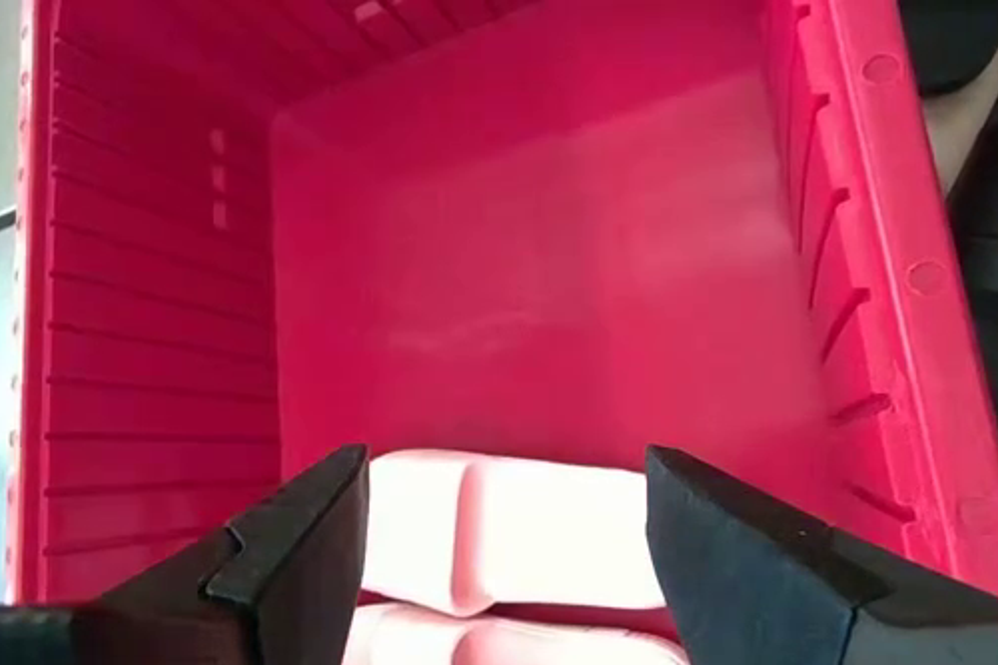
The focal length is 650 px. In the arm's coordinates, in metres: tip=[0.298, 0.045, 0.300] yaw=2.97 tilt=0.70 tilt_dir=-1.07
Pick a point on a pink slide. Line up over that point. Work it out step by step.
Pink slide: at (496, 528)
Where the gripper would land: (721, 480)
Error right in the image: about -0.126 m
Error up in the image: about -0.027 m
Image right, in the arm's axes = (cos(yaw), sin(yaw)) = (cos(2.97), sin(2.97)) = (-0.985, 0.171)
Image up, in the arm's axes = (-sin(yaw), cos(yaw)) = (-0.171, -0.985)
Move = error right * image right + error up * image up = -0.126 * (-0.985, 0.171) + (-0.027) * (-0.171, -0.985) = (0.129, 0.005) m
New position = tip + move = (0.298, 0.045) + (0.129, 0.005) = (0.427, 0.050) m
Distance to move = sqrt(0.129^2 + 0.005^2) = 0.129 m
Already lined up (within 0.02 m)? 0.129 >= 0.02, so no
